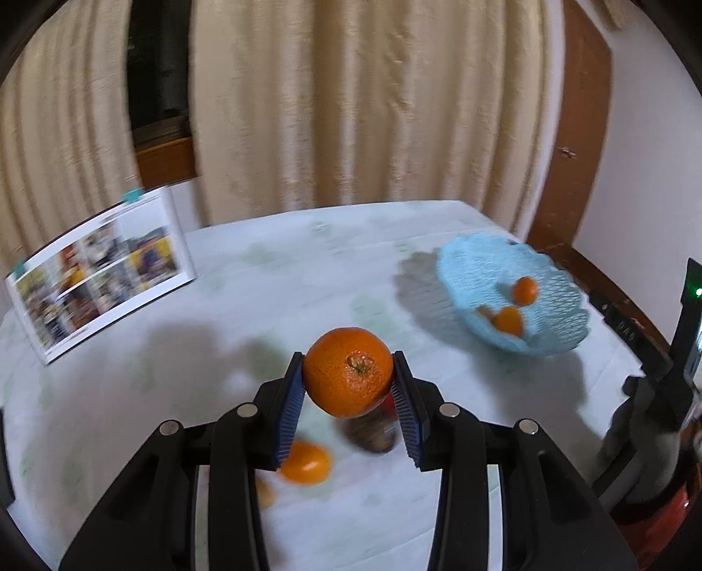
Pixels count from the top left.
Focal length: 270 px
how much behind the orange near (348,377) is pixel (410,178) 731 mm.
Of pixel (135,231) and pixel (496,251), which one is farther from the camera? Pixel (496,251).
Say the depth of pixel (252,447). 61 mm.
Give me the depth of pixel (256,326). 283 mm.
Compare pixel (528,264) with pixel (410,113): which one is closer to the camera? Pixel (528,264).
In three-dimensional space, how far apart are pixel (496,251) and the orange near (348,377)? 353 mm.
